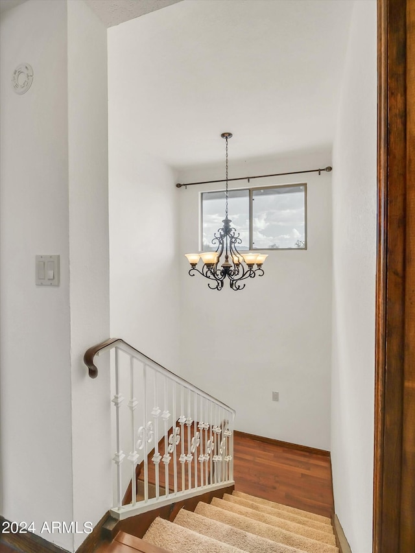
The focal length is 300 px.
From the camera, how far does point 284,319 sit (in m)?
3.92

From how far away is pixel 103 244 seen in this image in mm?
1376

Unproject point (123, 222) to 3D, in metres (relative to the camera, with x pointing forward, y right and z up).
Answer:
(3.11, -0.87, 0.56)

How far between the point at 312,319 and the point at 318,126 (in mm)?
2197

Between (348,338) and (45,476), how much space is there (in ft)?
5.63

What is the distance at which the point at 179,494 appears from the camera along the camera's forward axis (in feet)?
6.21

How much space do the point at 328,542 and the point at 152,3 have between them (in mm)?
3210

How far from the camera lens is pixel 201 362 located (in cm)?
435

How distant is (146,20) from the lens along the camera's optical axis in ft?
5.34

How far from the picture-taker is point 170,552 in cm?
136

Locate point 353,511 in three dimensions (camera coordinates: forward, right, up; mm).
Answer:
(1493, 727, -1175)

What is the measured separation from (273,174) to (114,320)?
2646 millimetres

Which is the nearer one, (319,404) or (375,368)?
(375,368)

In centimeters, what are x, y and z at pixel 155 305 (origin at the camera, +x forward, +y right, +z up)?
(376, -65, -36)

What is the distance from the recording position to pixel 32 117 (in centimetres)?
123

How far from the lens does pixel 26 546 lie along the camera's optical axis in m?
1.26

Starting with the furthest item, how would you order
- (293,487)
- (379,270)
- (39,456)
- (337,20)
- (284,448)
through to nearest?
(284,448), (293,487), (337,20), (39,456), (379,270)

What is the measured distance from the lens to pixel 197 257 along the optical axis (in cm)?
279

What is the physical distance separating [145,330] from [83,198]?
2470 millimetres

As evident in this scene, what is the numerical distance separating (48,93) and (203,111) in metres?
1.71

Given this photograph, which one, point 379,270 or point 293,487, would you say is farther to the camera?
point 293,487

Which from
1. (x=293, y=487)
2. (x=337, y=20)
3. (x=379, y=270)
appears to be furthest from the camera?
(x=293, y=487)

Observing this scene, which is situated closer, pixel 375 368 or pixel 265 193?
pixel 375 368
